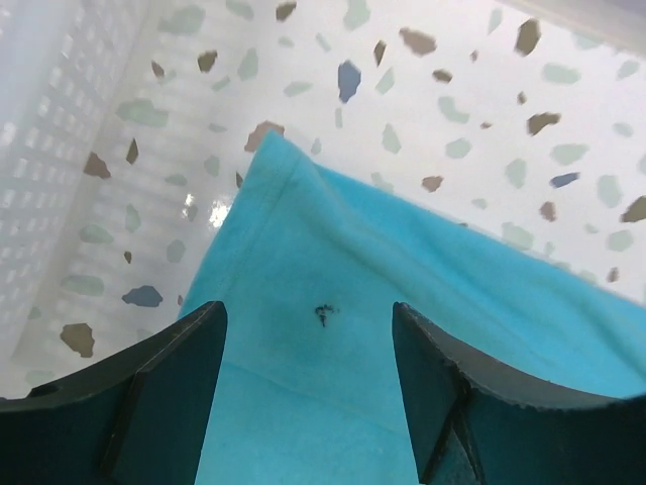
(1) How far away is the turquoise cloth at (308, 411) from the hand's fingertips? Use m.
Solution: Approximately 0.084 meters
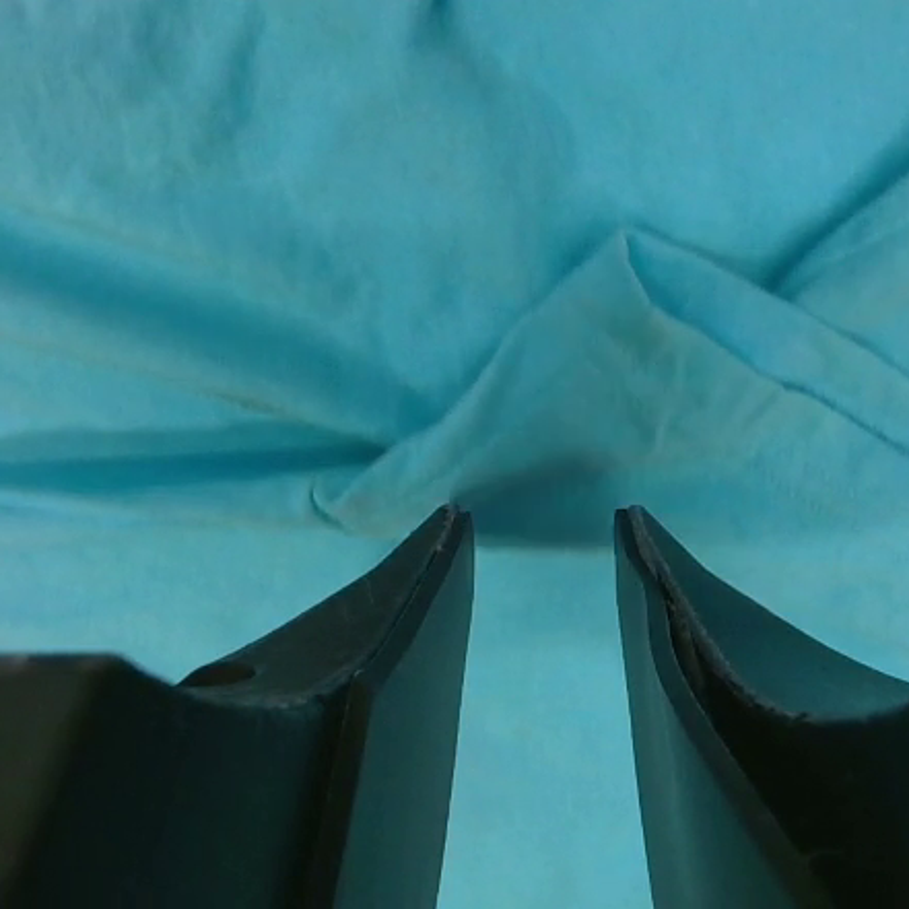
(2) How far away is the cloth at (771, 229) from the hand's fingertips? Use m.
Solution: Approximately 0.068 meters
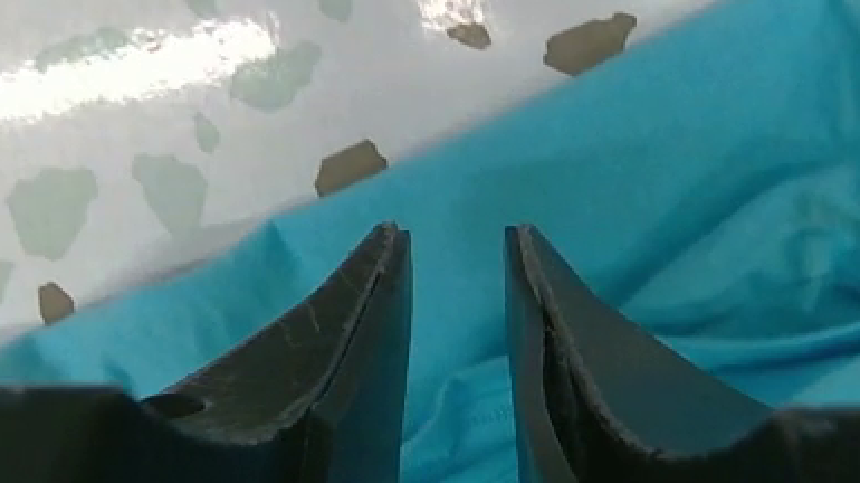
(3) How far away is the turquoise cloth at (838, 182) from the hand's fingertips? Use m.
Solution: Approximately 0.077 meters
